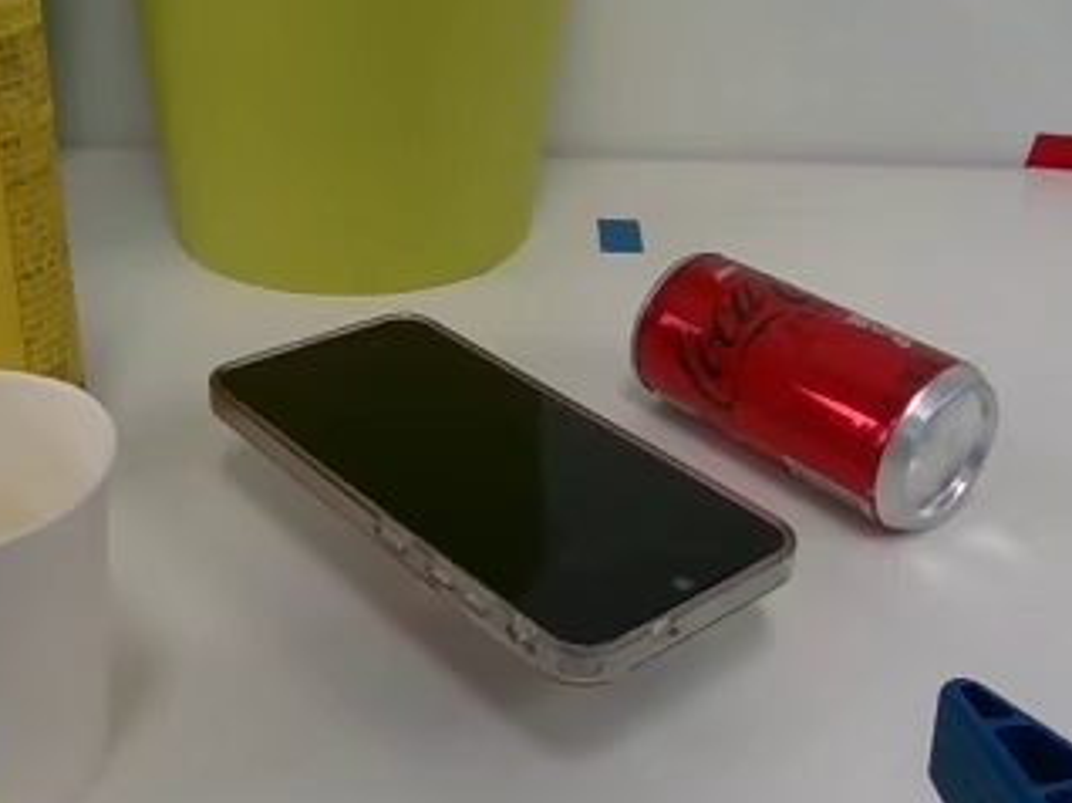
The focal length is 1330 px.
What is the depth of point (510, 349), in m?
0.493
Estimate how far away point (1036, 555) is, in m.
0.384
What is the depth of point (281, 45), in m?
0.480
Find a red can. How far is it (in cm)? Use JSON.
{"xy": [888, 426], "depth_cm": 36.6}
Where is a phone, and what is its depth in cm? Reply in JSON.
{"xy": [554, 531], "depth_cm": 32.2}
